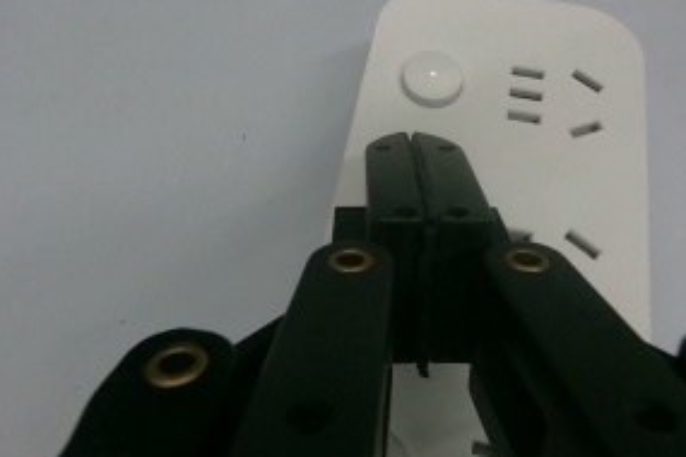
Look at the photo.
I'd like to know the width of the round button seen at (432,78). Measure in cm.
1.5
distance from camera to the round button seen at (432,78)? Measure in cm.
12.6
